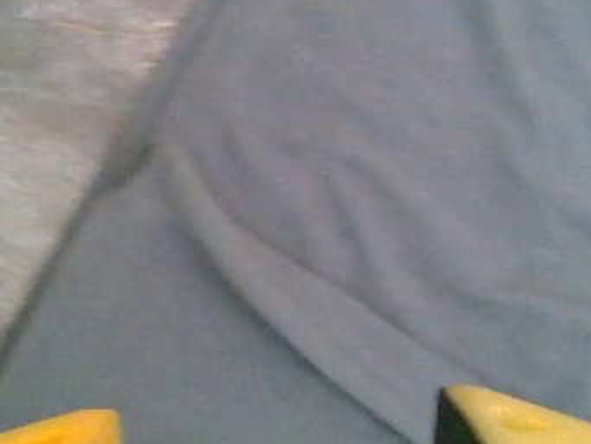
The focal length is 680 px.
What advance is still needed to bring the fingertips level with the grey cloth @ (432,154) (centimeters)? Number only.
19.2

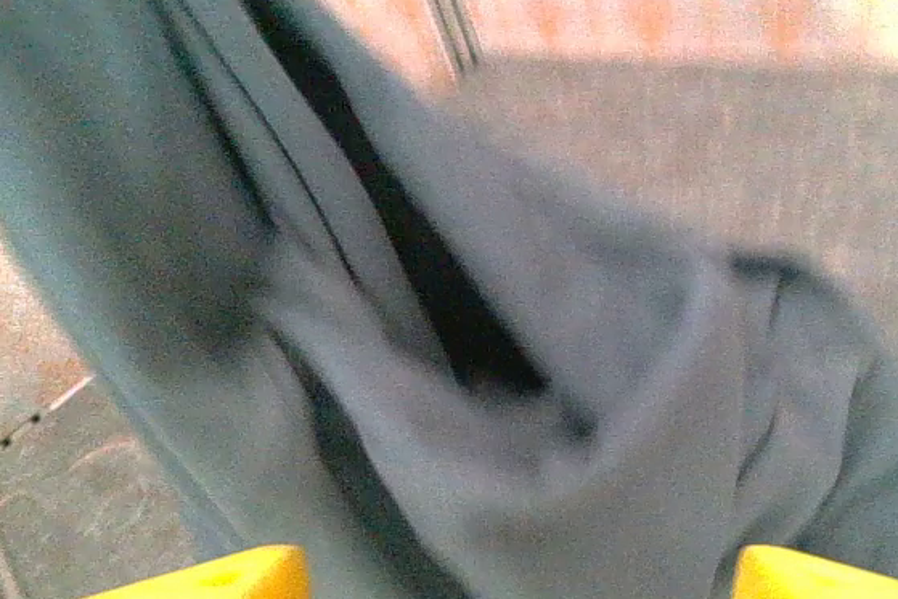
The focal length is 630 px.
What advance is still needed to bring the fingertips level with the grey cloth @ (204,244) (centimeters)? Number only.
5.9

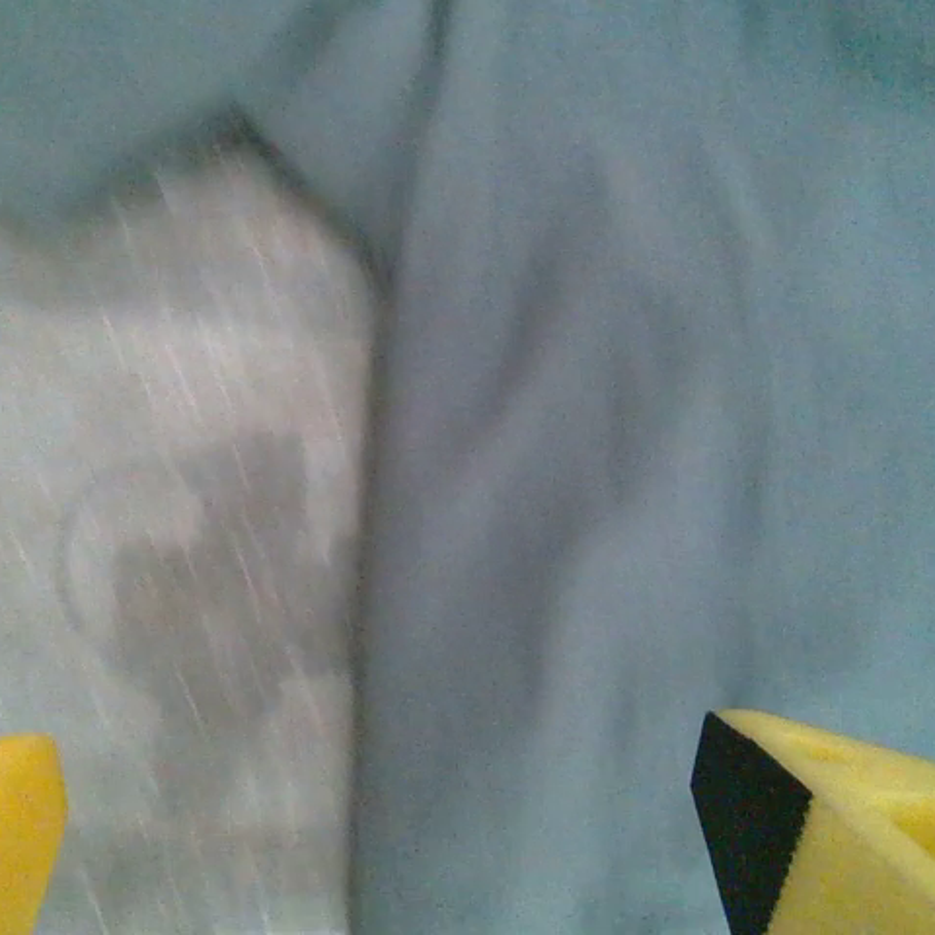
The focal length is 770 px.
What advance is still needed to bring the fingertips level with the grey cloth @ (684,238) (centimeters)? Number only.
15.9

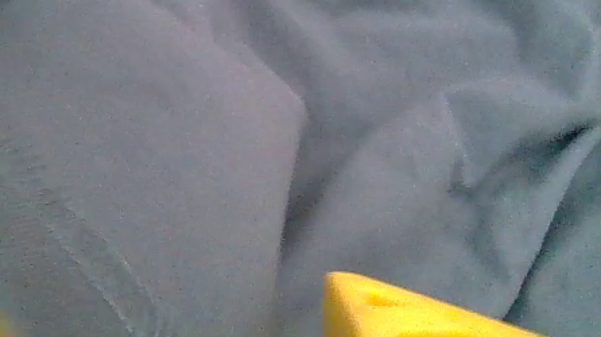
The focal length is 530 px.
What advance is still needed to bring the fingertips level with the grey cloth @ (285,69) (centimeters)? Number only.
20.3

